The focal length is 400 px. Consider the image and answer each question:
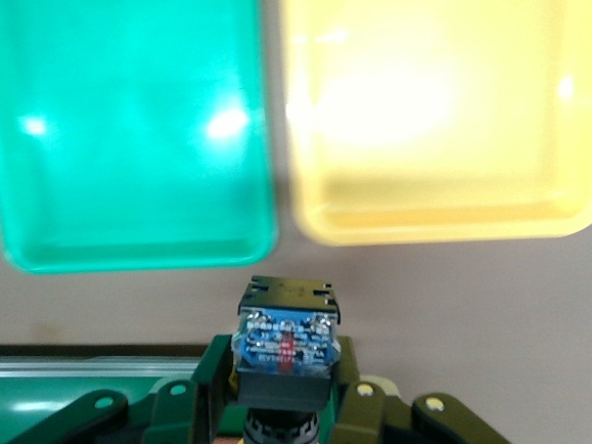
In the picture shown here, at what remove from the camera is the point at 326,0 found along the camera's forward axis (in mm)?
335

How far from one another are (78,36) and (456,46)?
33.5 cm

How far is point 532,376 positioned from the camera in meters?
0.386

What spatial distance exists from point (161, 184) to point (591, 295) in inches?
16.64

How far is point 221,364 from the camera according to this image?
140 mm

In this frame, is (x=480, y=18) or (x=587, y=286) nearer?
(x=480, y=18)

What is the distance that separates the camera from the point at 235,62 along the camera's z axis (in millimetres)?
349

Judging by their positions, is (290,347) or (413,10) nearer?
(290,347)

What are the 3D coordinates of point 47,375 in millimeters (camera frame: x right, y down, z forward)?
(-212, 131, 345)

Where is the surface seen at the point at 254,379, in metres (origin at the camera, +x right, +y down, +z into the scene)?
(-0.014, 0.052, 0.132)

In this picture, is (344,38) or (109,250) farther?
(109,250)

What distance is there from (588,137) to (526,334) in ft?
0.626

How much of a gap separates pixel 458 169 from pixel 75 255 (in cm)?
36.8

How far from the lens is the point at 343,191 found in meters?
0.366

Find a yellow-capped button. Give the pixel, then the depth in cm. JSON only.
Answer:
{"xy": [285, 342], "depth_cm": 13.3}

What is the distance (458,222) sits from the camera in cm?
34.7

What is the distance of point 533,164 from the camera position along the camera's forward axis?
1.142 ft

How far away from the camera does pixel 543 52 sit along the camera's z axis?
12.95 inches
